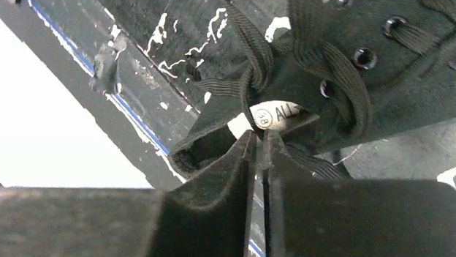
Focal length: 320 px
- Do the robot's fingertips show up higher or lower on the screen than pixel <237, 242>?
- Higher.
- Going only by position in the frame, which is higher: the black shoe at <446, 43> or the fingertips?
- The black shoe at <446, 43>.
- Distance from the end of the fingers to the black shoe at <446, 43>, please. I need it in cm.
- Approx. 8.6cm.
